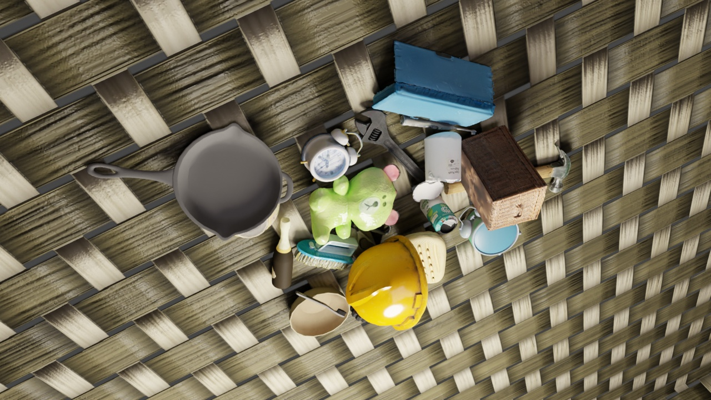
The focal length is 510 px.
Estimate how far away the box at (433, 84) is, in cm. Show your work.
Opposite edges: (378, 92), (490, 118)
Real size ≈ 22.3 cm
Apparent size = √((490 − 378)² + (118 − 92)²) = 115 px
Depth = focal length × real size ÷ apparent size = 510 × 22.3 ÷ 115 = 98.9 cm
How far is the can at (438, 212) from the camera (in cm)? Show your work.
Opposite edges: (426, 199), (448, 232)
Real size ≈ 9.1 cm
Apparent size = √((448 − 426)² + (232 − 199)²) = 40 px
Depth = focal length × real size ÷ apparent size = 510 × 9.1 ÷ 40 = 116.0 cm
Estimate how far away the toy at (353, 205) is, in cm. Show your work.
Opposite edges: (311, 216), (396, 192)
Real size ≈ 18.6 cm
Apparent size = √((396 − 311)² + (216 − 192)²) = 88 px
Depth = focal length × real size ÷ apparent size = 510 × 18.6 ÷ 88 = 107.8 cm
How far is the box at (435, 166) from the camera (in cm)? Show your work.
Opposite edges: (448, 131), (433, 199)
Real size ≈ 14.8 cm
Apparent size = √((448 − 433)² + (199 − 131)²) = 70 px
Depth = focal length × real size ÷ apparent size = 510 × 14.8 ÷ 70 = 107.8 cm
